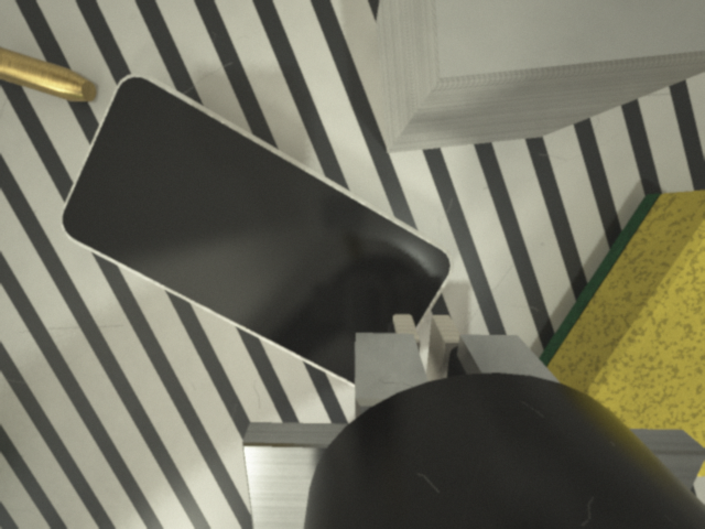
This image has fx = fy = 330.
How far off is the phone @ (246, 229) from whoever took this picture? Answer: 5.1 in.
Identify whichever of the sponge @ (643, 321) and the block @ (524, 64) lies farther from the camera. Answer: The sponge.
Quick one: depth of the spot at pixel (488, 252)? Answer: 5.6 in.
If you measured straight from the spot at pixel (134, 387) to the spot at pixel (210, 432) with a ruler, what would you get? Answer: 1.6 in.
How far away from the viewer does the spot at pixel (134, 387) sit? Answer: 5.8 in.
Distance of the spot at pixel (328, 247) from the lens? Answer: 5.2 in.
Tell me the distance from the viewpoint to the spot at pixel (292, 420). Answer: 6.0 in.
